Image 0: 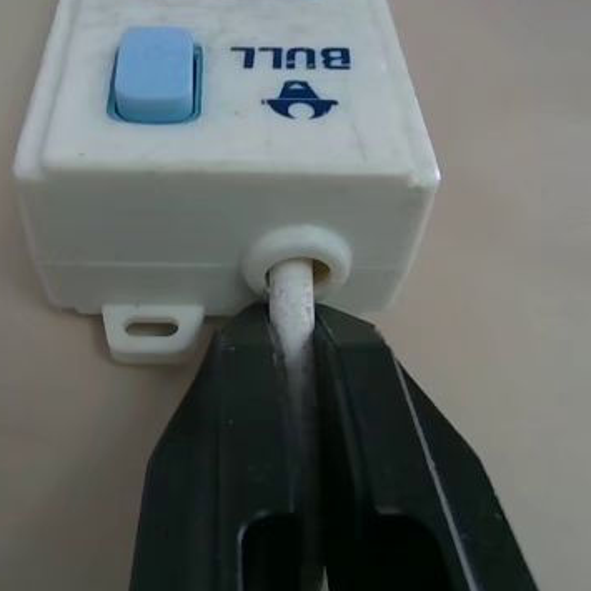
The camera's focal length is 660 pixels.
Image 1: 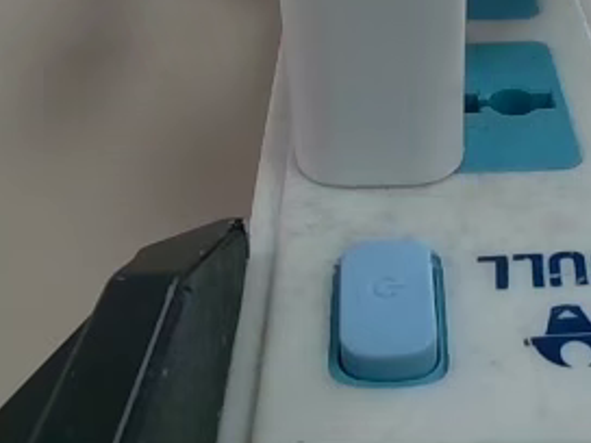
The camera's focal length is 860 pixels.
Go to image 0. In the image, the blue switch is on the left.
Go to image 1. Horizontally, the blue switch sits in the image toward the right.
